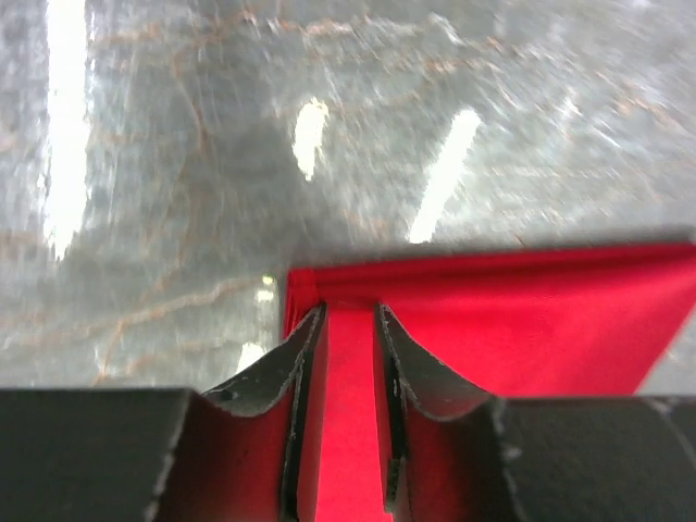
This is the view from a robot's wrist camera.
- Let me know the depth of the red cloth at (522,315). Answer in cm.
- Depth: 20.1 centimeters.
- Let me know the depth of point (89,367). Answer in cm.
- Depth: 14.5 centimeters.
- Let me know the depth of point (162,268). Answer in cm.
- Depth: 13.5 centimeters.
- Let me know the depth of point (314,346). Answer in cm.
- Depth: 11.2 centimeters.
- Let me know the depth of point (152,457). Answer in cm.
- Depth: 3.3 centimeters.
- Let me know the depth of point (544,147). Answer in cm.
- Depth: 16.1 centimeters.
- Depth of point (568,502) from the viewer? Answer in cm.
- Depth: 2.9 centimeters.
- At what distance from the camera does point (144,30) appear? Answer in cm.
- Depth: 10.2 centimeters.
